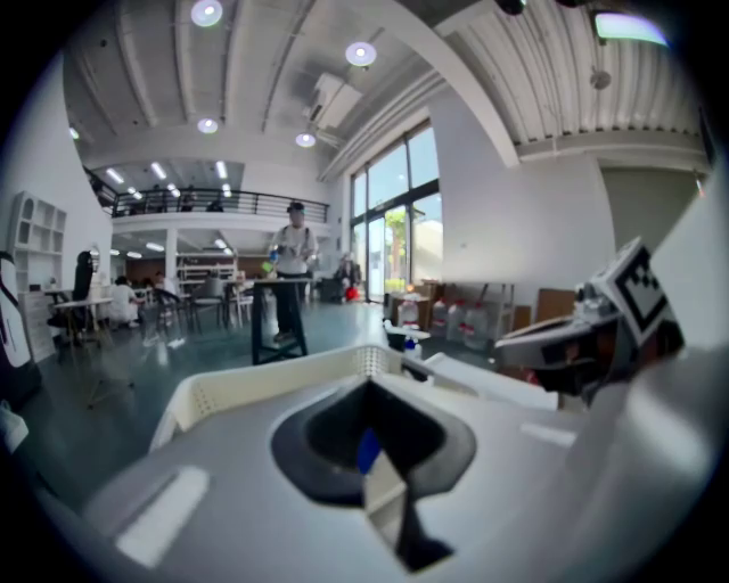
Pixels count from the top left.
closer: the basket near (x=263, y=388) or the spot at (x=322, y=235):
the basket near (x=263, y=388)
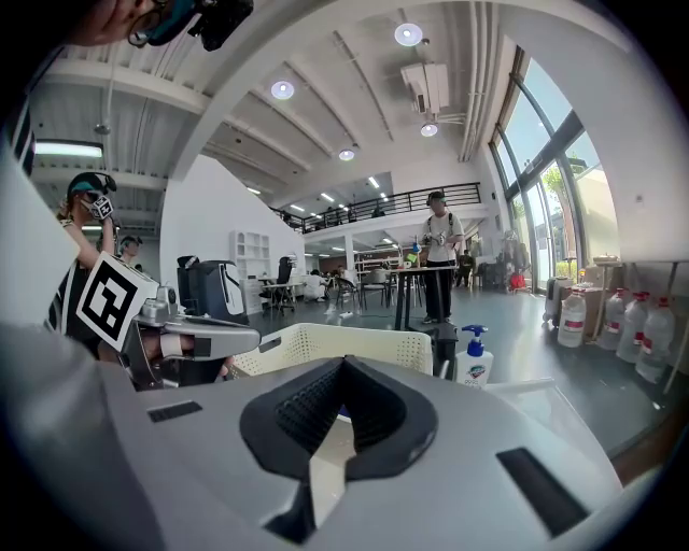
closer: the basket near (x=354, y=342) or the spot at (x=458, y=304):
the basket near (x=354, y=342)
